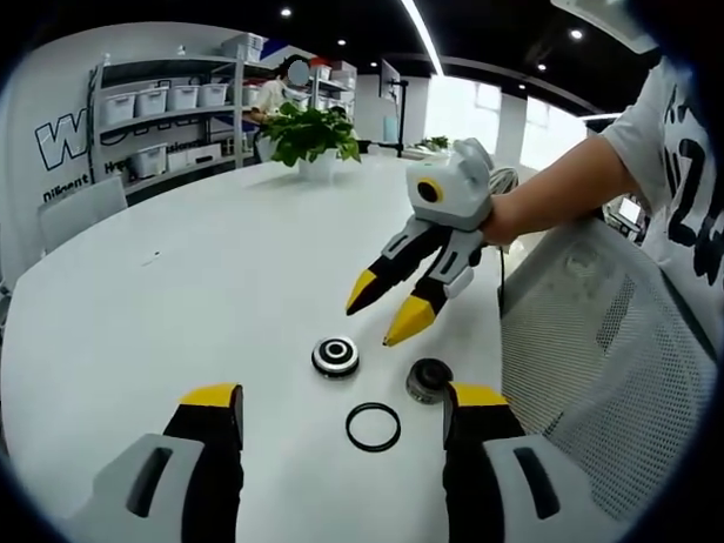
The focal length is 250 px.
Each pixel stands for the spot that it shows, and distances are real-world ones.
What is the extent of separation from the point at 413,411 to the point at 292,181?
2.785 feet

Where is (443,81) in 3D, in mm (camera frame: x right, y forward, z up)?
(1769, 3949, 4029)

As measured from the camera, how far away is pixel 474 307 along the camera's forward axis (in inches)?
12.55

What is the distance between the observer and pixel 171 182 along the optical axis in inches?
72.37

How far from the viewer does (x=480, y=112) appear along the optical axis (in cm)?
399.3

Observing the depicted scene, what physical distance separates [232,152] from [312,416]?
2922mm

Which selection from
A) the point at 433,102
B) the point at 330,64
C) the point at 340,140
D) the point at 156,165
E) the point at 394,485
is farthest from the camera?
the point at 433,102

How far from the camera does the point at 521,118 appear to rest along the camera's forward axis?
12.129 feet

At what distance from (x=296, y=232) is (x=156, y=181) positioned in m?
1.951

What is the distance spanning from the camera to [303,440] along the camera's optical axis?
0.160m

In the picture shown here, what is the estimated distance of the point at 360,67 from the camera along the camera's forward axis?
4080mm

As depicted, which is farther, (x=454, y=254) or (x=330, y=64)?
(x=330, y=64)

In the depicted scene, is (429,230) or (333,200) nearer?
(429,230)

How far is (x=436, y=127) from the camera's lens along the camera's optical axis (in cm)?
444.8

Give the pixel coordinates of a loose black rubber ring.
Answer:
(371, 426)

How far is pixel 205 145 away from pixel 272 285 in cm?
255.2

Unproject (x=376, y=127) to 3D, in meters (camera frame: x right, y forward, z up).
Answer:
(0.307, 4.339, 2.846)

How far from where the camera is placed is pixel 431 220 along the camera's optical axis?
247 millimetres
